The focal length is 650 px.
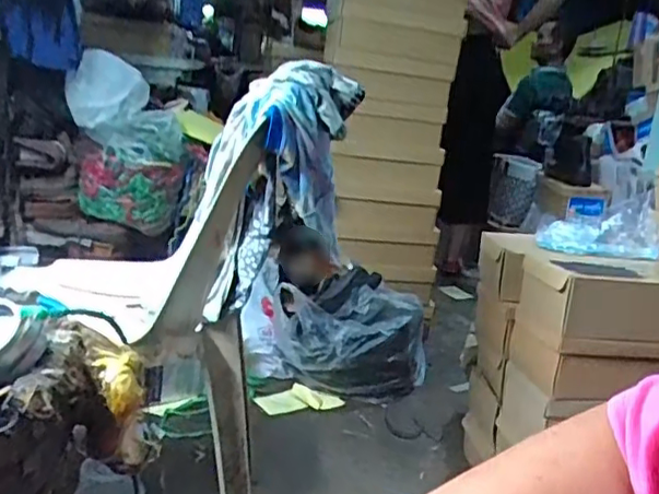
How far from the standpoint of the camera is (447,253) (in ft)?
8.705

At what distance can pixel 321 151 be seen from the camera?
895 millimetres

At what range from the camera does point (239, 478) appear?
1049 millimetres

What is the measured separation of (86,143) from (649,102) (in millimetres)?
2010

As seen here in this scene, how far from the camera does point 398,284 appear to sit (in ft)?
6.174

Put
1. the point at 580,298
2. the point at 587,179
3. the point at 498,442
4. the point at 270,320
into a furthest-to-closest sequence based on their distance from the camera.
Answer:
1. the point at 587,179
2. the point at 270,320
3. the point at 498,442
4. the point at 580,298

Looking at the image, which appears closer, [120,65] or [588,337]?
[588,337]

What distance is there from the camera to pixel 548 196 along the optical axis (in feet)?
7.991

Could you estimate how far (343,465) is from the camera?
4.319 feet

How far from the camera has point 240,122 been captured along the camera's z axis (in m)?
0.912

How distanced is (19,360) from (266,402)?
1.107 meters

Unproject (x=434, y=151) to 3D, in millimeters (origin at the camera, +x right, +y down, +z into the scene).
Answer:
(299, -273, 1844)

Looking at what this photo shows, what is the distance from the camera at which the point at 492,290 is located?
125.7 cm

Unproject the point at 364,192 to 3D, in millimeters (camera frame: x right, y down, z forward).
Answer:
(98, -150, 1808)

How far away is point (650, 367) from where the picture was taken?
104.4 cm

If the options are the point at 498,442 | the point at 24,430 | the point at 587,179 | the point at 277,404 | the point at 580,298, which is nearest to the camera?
the point at 24,430

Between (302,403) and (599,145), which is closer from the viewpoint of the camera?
(302,403)

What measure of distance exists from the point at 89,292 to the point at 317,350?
2.029 feet

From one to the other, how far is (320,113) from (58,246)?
3.609 feet

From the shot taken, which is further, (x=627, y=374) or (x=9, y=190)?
(x=9, y=190)

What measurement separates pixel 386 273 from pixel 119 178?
29.81 inches

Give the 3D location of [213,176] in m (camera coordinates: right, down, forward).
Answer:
(-0.180, -0.110, 1.029)

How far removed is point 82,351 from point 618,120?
253.4cm
